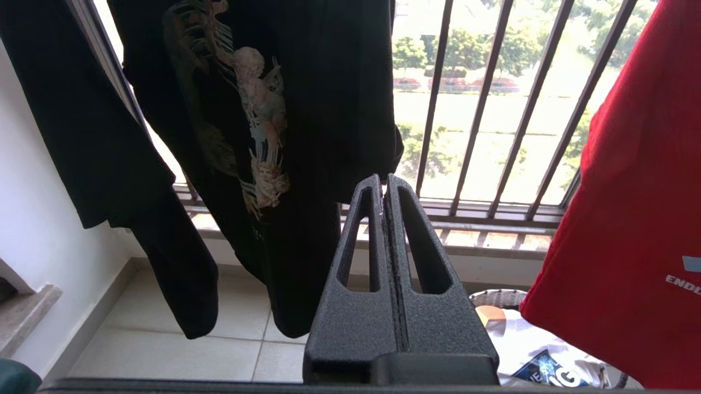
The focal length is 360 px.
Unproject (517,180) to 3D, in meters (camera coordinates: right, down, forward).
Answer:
(0.558, -0.074, 1.175)

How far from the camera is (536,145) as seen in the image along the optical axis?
107.2 cm

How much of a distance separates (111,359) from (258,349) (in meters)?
0.497

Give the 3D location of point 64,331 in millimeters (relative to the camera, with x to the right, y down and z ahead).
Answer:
(-929, 421, 1158)

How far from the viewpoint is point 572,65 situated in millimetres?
900

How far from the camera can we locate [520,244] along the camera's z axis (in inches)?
47.66

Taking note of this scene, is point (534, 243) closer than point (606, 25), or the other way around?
point (606, 25)

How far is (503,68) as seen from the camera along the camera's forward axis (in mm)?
921

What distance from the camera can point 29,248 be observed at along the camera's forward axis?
1.027 m

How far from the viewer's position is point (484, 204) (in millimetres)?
1246

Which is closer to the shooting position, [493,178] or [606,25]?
[606,25]

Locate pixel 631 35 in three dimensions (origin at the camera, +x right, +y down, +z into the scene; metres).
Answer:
(0.685, -0.405, 0.853)

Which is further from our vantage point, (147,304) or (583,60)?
(147,304)

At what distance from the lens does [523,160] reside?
43.84 inches

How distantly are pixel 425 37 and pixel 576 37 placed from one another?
14.24 inches

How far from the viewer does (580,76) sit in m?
0.919

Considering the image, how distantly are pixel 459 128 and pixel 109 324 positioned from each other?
1408 mm

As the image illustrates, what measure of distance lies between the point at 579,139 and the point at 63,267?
5.431ft

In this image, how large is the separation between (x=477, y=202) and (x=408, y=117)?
42.0 cm

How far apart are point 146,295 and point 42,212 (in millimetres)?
494

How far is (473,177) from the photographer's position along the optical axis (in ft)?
3.877
